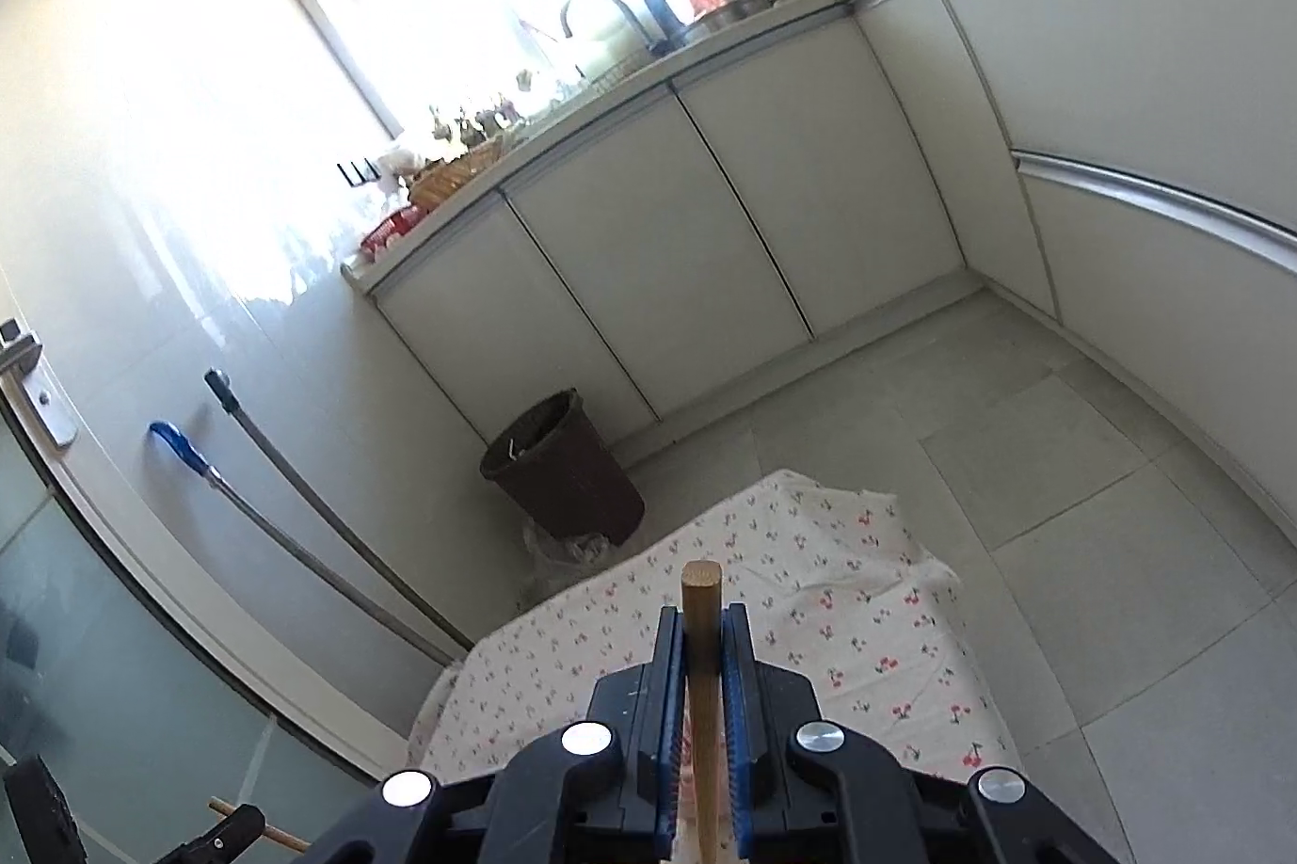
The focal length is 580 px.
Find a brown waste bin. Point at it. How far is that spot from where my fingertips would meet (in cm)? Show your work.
Where the fingertips would meet: at (707, 644), depth ≈ 12.9 cm
Brown waste bin: at (553, 463), depth ≈ 107.2 cm
Ahead = object depth - fingertip depth = 107.2 - 12.9 = 94.3 cm
Right of the fingertips ≈ -28.2 cm
Down from the fingertips ≈ -7.7 cm
Total distance = sqrt(ahead^2 + right^2 + down^2) = sqrt(94.3^2 + (-28.2)^2 + (-7.7)^2) = 98.7 cm
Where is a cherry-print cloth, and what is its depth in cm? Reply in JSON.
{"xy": [846, 603], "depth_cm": 47.3}
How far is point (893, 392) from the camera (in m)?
1.112
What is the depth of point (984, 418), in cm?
92.0
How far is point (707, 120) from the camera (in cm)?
96.6
